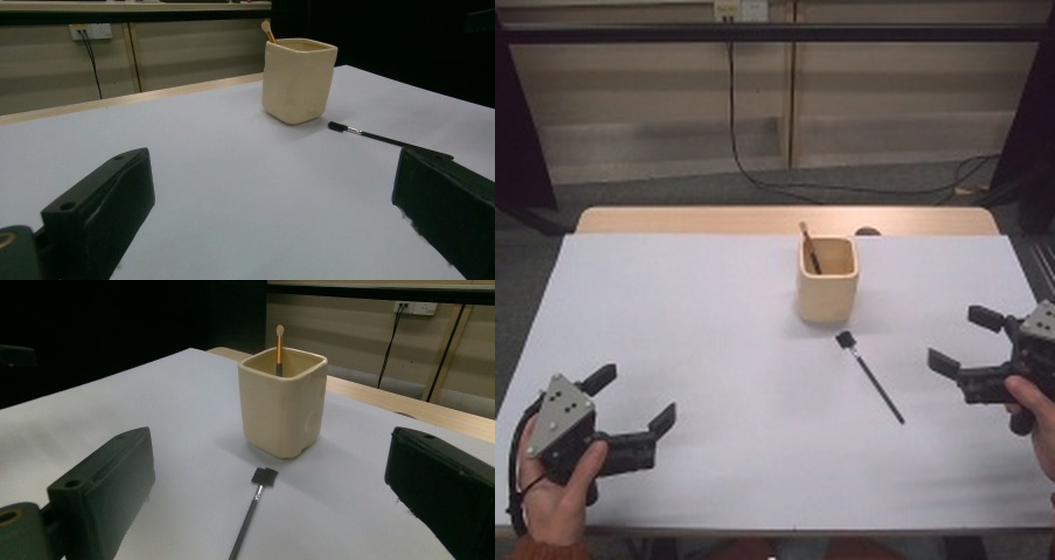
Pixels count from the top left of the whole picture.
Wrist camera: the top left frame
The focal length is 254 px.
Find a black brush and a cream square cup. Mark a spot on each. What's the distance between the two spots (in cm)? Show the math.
Black brush: pixel (373, 136), depth: about 35.9 cm
Cream square cup: pixel (297, 80), depth: about 33.9 cm
Difference across the image: about 13.5 cm
Depth difference = 35.9 - 33.9 = 2.0 cm
Straight-line distance = sqrt(difference across the image^2 + depth difference^2) = sqrt(13.5^2 + 2.0^2) = 13.6 cm
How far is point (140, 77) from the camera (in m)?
1.46
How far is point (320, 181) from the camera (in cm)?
27.5
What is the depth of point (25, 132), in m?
0.33
